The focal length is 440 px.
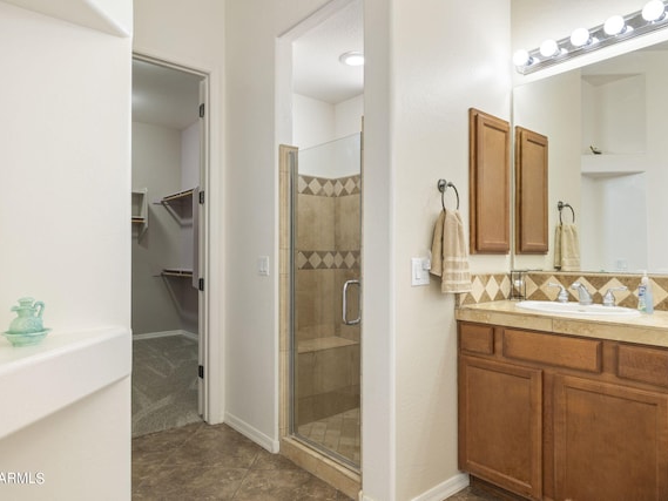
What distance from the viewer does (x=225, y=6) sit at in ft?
10.3

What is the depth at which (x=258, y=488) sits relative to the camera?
7.21ft

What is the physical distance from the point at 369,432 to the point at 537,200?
1.63 m

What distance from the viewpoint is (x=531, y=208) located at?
2.58 metres

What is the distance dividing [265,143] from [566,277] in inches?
75.3

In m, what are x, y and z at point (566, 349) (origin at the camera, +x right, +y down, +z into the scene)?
(0.97, 0.41, 1.82)

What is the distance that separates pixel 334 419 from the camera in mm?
2680

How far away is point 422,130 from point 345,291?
3.24ft

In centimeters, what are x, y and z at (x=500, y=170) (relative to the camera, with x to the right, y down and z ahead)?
(95, -46, 249)

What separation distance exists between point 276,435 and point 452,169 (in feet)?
6.00

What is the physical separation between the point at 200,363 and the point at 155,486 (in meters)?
1.00

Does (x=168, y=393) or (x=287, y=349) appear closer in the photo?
(x=287, y=349)

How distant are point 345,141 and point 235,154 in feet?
2.97

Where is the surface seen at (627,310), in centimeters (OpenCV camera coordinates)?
(137, 28, 204)

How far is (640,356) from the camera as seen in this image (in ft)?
5.35

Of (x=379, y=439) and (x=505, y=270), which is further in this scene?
(x=505, y=270)

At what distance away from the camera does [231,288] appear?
3032mm

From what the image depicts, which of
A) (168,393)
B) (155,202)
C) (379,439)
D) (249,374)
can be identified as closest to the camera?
(379,439)

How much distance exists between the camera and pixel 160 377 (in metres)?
4.12

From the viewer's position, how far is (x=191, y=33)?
297cm

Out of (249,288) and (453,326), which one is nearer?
(453,326)

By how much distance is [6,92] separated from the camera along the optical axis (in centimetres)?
118

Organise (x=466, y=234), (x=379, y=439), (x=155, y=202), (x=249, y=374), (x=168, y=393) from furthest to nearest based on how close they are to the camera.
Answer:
(x=155, y=202) → (x=168, y=393) → (x=249, y=374) → (x=466, y=234) → (x=379, y=439)
